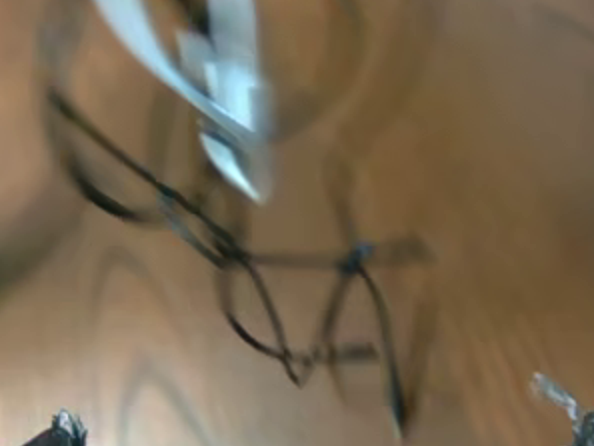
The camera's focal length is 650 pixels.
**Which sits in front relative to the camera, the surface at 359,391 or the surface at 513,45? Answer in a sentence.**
The surface at 359,391 sits closer.

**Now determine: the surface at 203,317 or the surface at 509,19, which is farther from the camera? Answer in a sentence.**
It's the surface at 509,19.

